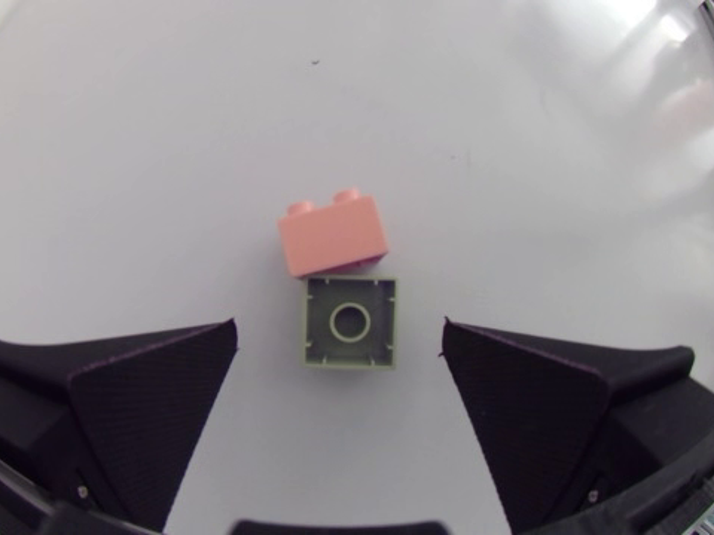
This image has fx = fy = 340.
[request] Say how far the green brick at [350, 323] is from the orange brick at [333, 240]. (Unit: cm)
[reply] 2.8
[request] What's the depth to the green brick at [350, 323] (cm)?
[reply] 11.0
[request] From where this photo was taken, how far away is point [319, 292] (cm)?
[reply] 11.0
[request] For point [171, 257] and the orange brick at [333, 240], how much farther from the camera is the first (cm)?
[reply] 2.8
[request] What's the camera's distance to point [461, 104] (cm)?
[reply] 14.2
